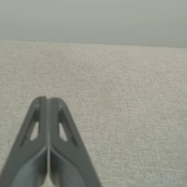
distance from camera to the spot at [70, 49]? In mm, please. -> 466 millimeters.
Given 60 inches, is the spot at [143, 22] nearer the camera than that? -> Yes.
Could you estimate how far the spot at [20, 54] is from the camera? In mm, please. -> 430 millimeters.
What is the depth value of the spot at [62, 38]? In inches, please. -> 27.5 inches.
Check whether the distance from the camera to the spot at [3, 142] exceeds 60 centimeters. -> No.
